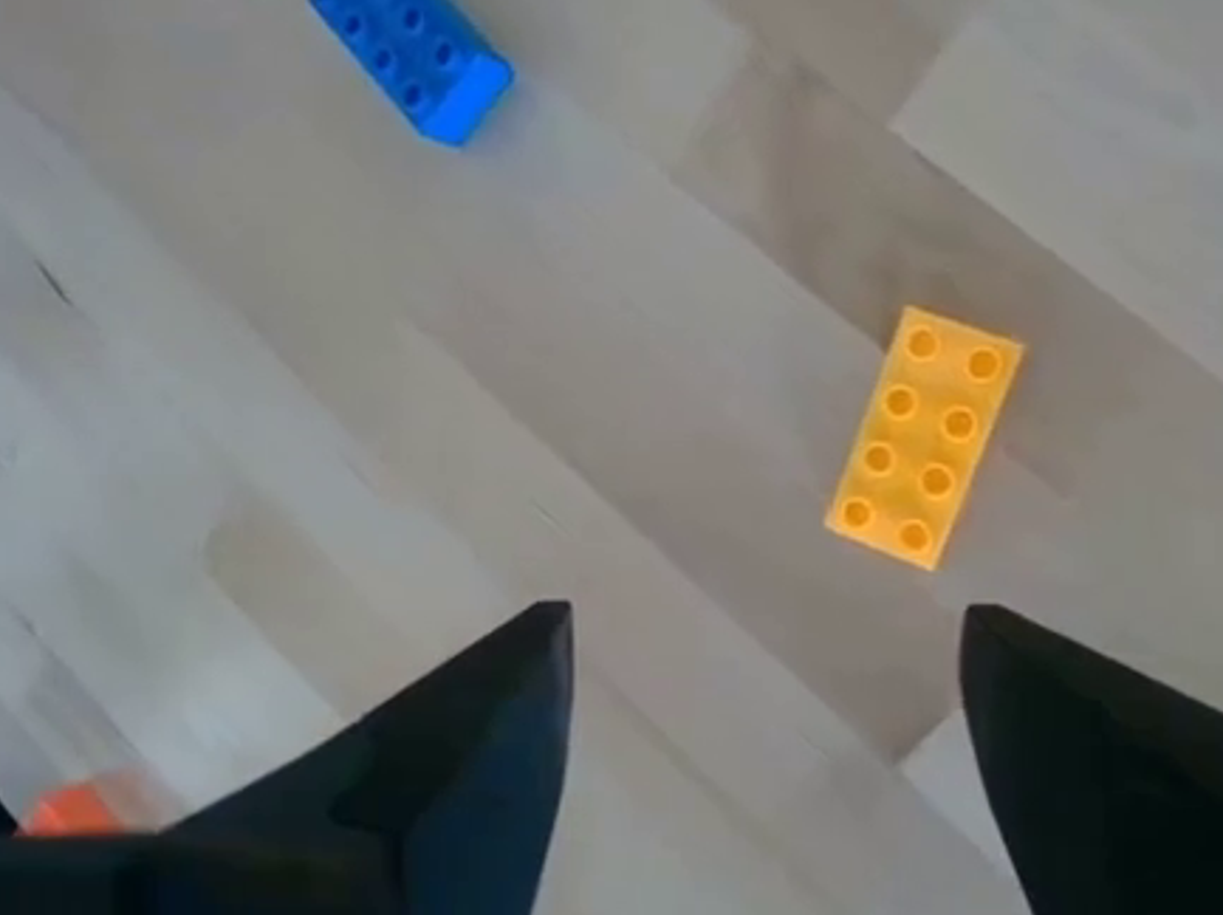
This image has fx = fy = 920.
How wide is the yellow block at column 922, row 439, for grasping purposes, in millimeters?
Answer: 33 mm
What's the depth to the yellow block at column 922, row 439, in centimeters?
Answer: 25.0 cm
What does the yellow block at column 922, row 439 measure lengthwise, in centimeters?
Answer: 6.5 cm
